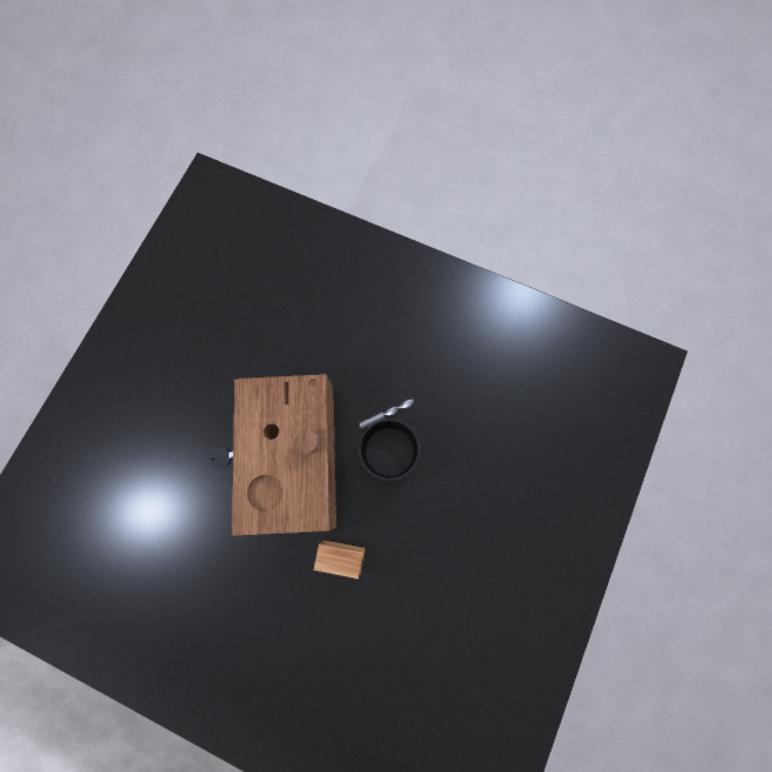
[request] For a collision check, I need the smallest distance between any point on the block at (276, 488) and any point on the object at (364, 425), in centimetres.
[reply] 3.5 cm
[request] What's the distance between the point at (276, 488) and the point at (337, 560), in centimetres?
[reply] 11.5 cm
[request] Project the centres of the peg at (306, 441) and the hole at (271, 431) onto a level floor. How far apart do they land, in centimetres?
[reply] 5.0 cm
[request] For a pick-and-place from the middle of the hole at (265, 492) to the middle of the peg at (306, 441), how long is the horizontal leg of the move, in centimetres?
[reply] 7.9 cm
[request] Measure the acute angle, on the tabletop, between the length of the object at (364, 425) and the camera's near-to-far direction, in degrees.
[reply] 69 deg
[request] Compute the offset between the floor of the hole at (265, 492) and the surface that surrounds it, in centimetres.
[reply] 0.9 cm
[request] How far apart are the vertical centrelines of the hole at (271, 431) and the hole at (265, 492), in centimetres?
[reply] 7.4 cm
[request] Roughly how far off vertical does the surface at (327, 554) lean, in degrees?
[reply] 89 deg
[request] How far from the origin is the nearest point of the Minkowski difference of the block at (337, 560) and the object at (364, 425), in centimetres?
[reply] 15.3 cm
